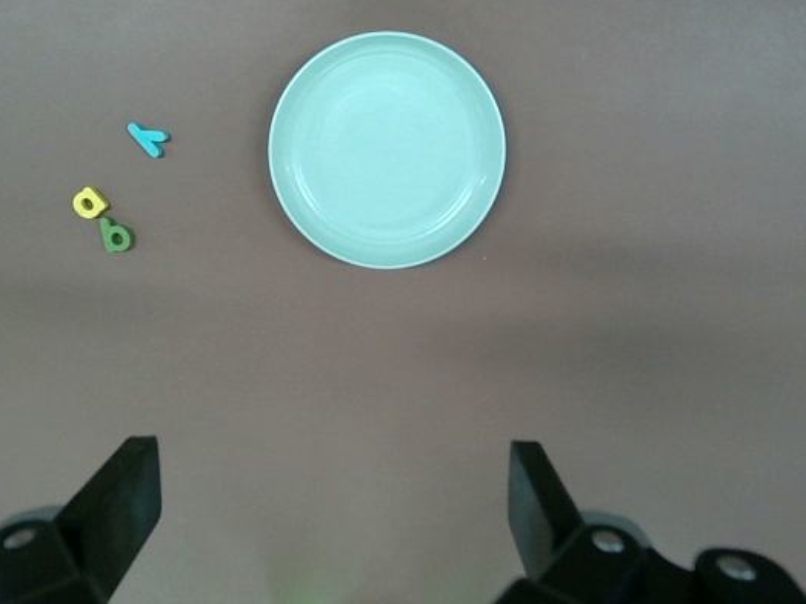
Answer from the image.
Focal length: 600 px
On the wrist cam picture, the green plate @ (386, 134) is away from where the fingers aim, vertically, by 10.7 cm up.
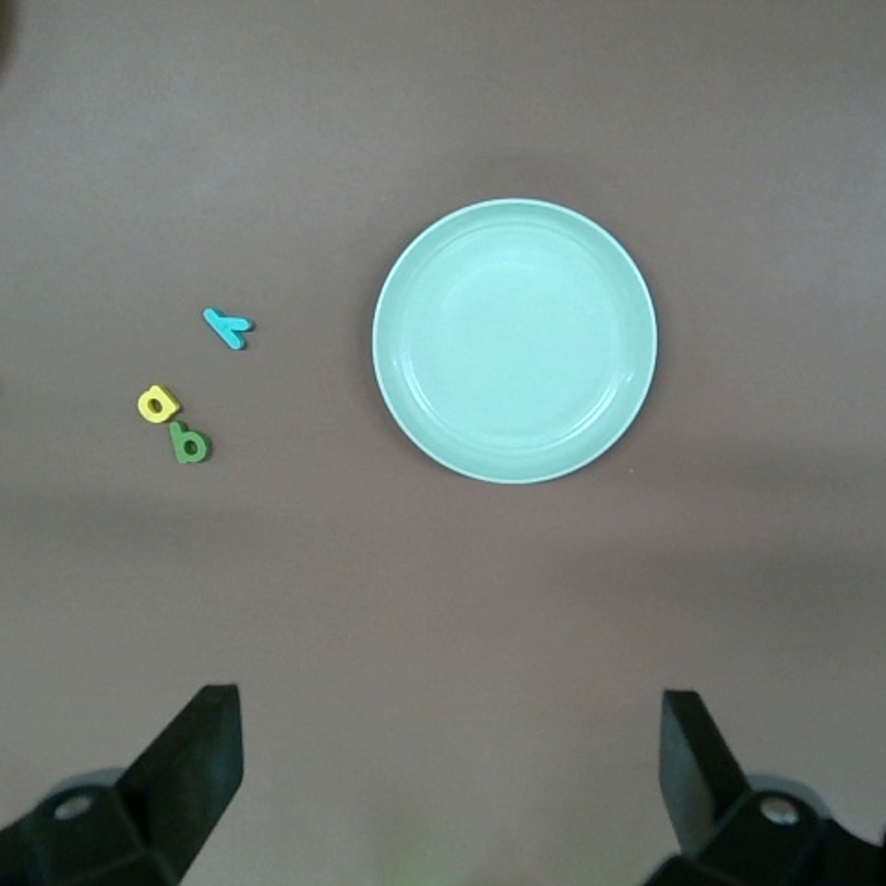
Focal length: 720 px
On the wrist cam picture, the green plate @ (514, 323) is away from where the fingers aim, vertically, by 10.6 cm up.
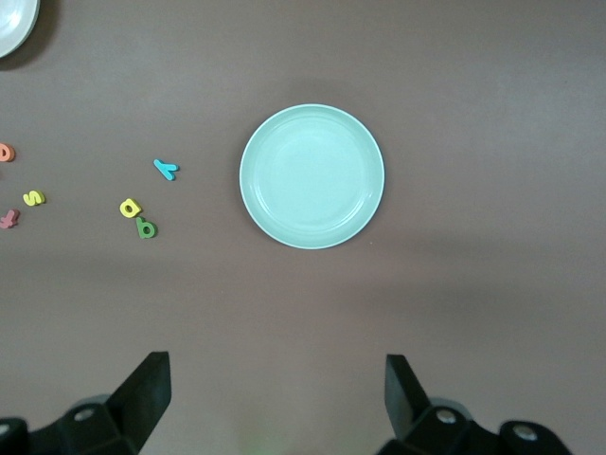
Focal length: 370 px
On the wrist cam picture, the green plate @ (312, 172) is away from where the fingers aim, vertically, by 9.7 cm up.
